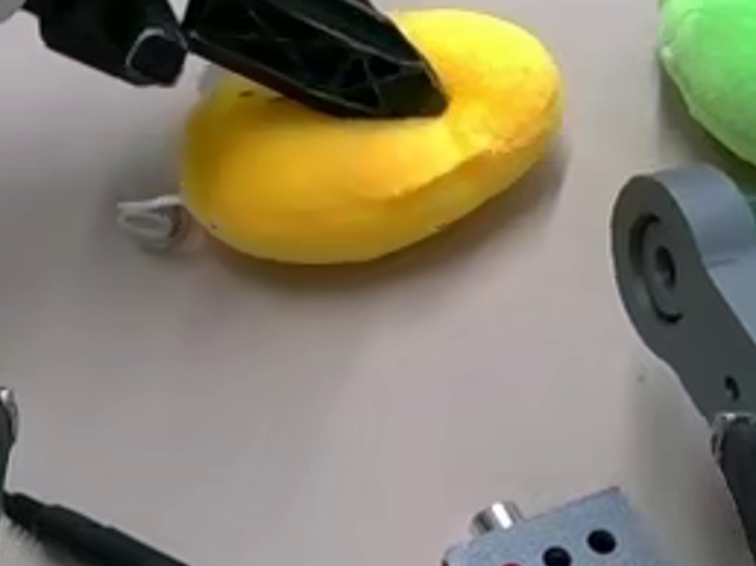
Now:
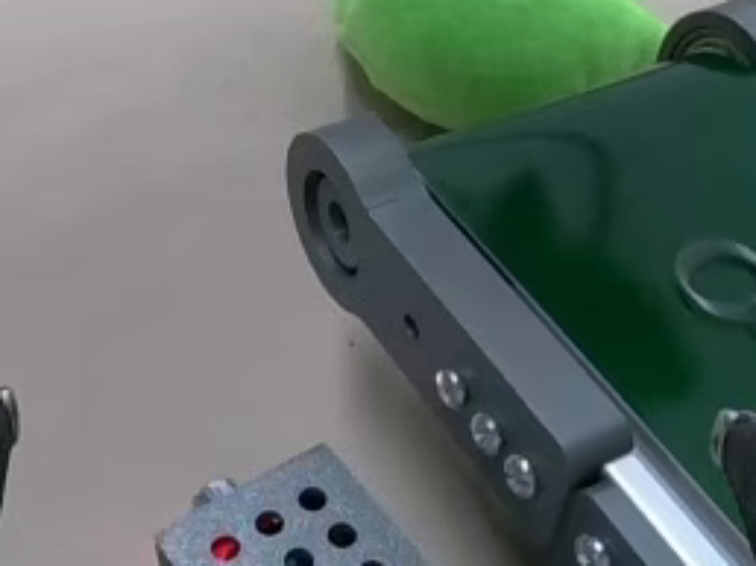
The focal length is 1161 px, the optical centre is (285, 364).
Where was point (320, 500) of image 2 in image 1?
[609, 543]
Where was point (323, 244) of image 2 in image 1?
[643, 287]
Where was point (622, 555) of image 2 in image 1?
out of view
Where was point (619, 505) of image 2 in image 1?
out of view
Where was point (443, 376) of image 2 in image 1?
out of view
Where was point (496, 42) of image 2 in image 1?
out of view
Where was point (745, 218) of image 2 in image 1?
out of view
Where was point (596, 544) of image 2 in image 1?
out of view
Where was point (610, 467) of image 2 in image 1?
out of view
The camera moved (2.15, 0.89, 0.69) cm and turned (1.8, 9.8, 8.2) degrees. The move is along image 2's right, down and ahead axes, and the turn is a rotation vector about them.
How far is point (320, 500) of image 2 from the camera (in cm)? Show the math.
In image 1: (609, 543)
Lens distortion: small
With the camera's turn undone = (609, 543) rotated by (-1.8, -9.8, -8.2) degrees = (428, 541)
Parallax in x = 428 - 320 = 108 px
Pixels from centre = 428 - 285 = 143 px
Depth = (focal length * move right - pixels from centre * move ahead) / parallax = (1161 * 2.15 - 143 * 0.69) / 108 = (2496.15 - 98.67) / 108 = 2397.48 / 108 = 22.2 cm
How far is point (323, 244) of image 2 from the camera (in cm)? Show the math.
In image 1: (643, 287)
Lens distortion: small
With the camera's turn undone = (643, 287) rotated by (-1.8, -9.8, -8.2) degrees = (423, 291)
Parallax in x = 423 - 323 = 100 px
Pixels from centre = 423 - 285 = 138 px
Depth = (focal length * move right - pixels from centre * move ahead) / parallax = (1161 * 2.15 - 138 * 0.69) / 100 = (2496.15 - 95.22) / 100 = 2400.93 / 100 = 24.0 cm
